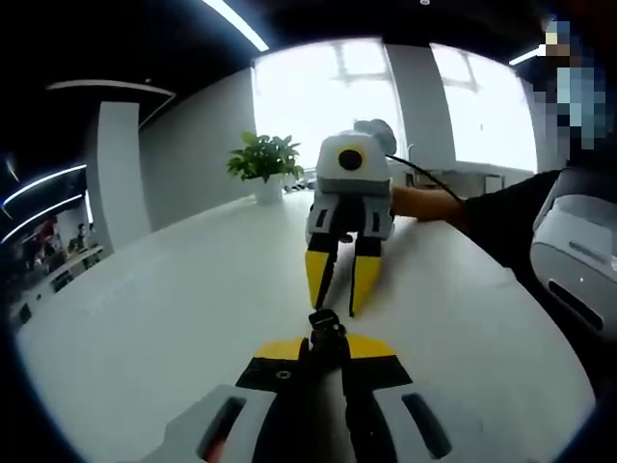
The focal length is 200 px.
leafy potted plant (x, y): [266, 164]
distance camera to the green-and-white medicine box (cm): No green-and-white medicine box in this image
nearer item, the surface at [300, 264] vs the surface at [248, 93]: surface at [300, 264]
